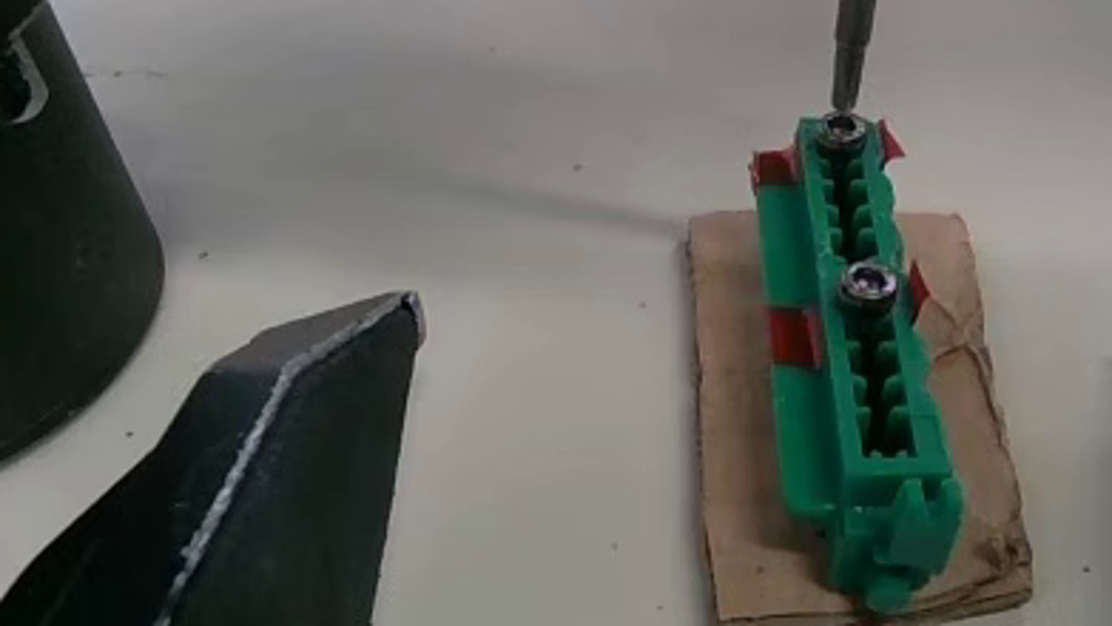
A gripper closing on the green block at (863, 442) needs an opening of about 1.3 centimeters.
